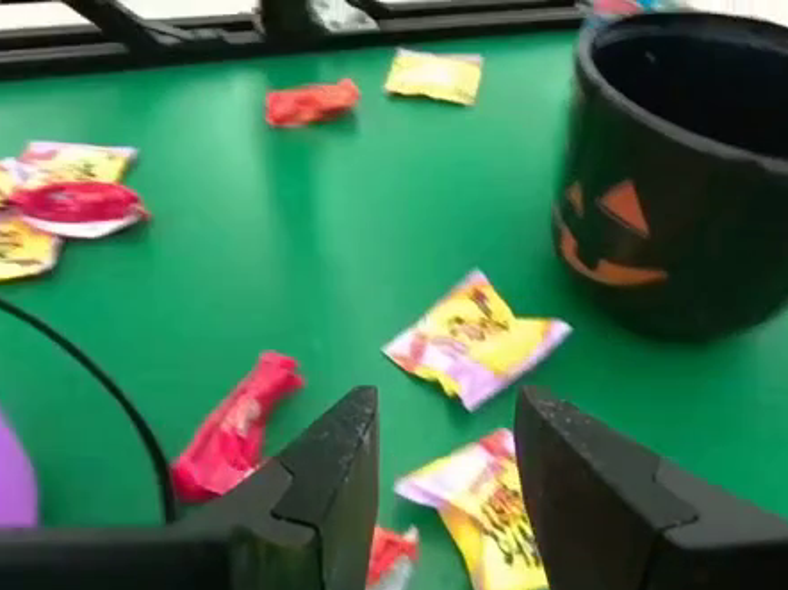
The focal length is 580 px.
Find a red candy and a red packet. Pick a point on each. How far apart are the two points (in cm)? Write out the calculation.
Red candy: pixel (312, 104), depth ≈ 49.0 cm
Red packet: pixel (221, 455), depth ≈ 26.7 cm
Offset across the image ≈ 24.4 cm
Depth offset = 49.0 - 26.7 = 22.3 cm
Total distance = √(offset across the image² + depth offset²) = √(24.4² + 22.3²) = 33.1 cm
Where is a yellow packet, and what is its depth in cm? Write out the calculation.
Pixel: (435, 77)
Edge pixels: (388, 72), (479, 81)
Apparent size = √((479 - 388)² + (81 - 72)²) = 91 px
Physical size ≈ 8.7 cm
Distance = focal length × physical size / apparent size = 580 × 8.7 / 91 = 55.5 cm
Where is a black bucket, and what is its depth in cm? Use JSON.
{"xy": [756, 136], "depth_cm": 37.0}
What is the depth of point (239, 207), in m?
0.413
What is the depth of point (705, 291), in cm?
29.5
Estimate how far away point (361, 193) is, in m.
0.431
